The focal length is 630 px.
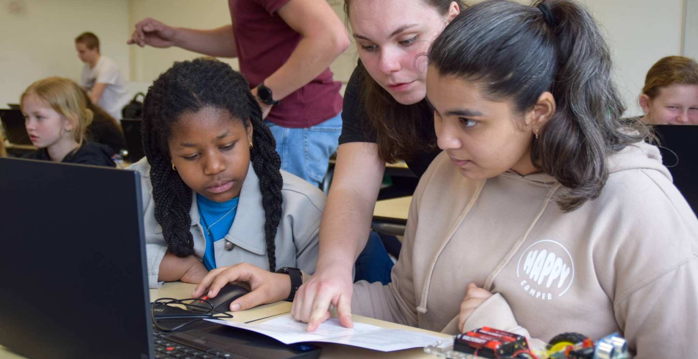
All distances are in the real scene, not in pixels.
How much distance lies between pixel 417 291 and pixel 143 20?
5.18 feet

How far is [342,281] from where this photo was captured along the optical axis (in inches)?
44.8

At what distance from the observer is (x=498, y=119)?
99 centimetres

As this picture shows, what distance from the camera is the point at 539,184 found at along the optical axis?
3.60 feet

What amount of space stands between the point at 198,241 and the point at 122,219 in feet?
2.81

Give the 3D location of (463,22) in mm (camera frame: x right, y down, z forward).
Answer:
(188, -257, 1028)

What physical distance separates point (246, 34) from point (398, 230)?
904 millimetres

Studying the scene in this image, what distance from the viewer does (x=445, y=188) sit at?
128 centimetres

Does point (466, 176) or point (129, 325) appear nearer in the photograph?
point (129, 325)

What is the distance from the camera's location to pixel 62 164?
29.8 inches

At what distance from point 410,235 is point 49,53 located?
751cm

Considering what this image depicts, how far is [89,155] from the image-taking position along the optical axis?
2783 millimetres

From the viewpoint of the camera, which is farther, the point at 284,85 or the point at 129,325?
the point at 284,85

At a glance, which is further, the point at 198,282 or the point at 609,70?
the point at 198,282

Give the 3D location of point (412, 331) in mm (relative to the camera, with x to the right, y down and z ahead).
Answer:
(107, 255, 1051)

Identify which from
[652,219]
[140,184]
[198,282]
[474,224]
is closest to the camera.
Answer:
[140,184]

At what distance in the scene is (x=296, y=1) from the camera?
1.80m

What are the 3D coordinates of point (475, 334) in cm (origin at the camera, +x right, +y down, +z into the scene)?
(14, 17, 69)

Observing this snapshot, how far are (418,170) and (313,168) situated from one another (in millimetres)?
539

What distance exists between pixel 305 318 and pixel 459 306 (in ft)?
0.93

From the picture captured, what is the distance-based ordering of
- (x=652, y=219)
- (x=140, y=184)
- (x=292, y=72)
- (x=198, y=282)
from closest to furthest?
(x=140, y=184) → (x=652, y=219) → (x=198, y=282) → (x=292, y=72)

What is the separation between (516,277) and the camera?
1.05 metres

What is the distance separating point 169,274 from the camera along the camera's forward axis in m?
1.47
